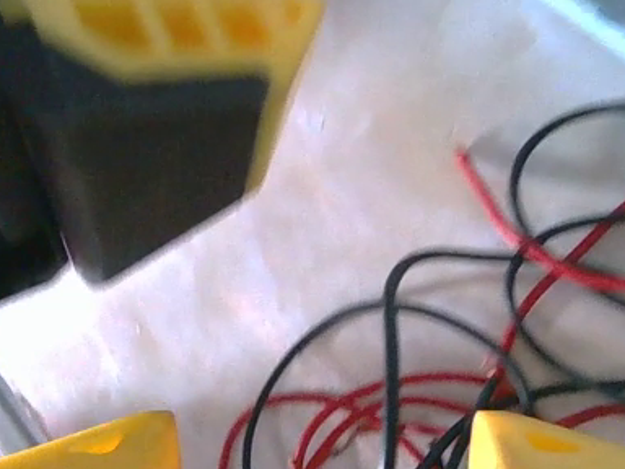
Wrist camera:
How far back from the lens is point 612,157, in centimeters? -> Roughly 18.6 cm
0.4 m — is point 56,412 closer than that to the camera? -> Yes
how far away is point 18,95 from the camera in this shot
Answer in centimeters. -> Roughly 7.9 cm
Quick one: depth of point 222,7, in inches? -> Roughly 4.2 in
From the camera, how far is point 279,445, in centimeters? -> Roughly 22.9 cm
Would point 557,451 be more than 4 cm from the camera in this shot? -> Yes
